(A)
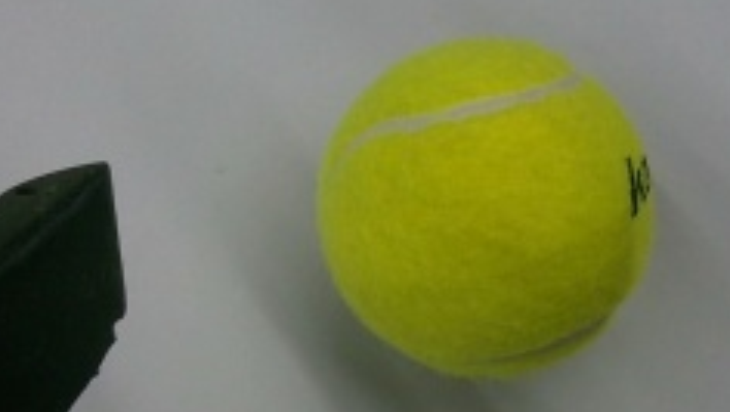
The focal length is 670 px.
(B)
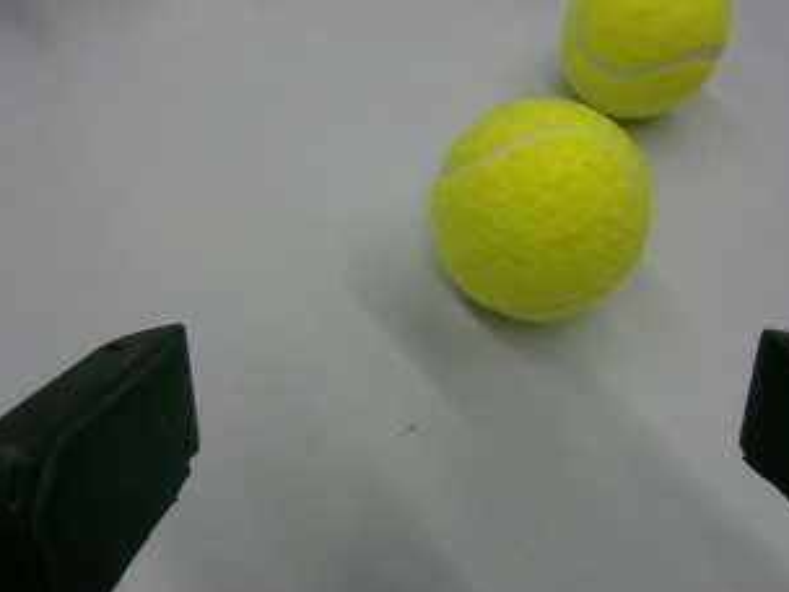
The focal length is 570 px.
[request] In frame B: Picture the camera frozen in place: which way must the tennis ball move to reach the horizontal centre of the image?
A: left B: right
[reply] A
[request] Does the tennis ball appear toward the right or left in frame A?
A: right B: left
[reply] A
